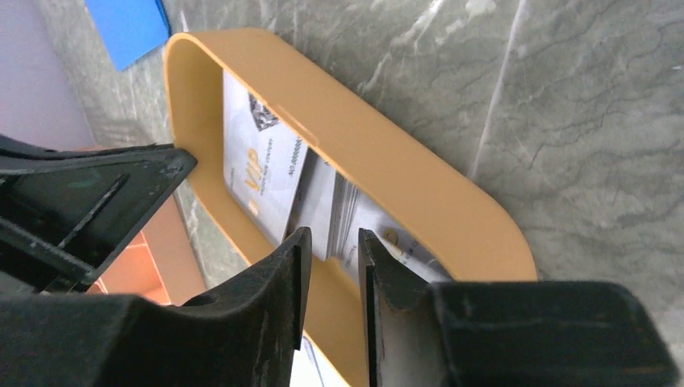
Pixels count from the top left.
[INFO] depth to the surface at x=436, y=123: 5.0in.
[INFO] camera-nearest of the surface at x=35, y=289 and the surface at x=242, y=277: The surface at x=242, y=277.
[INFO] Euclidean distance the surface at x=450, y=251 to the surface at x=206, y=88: 5.9in.
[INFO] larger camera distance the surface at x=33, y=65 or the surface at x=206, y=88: The surface at x=33, y=65.
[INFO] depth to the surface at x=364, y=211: 6.2in.
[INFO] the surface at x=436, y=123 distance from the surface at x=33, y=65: 28.2in.
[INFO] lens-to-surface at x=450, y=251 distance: 3.9in.
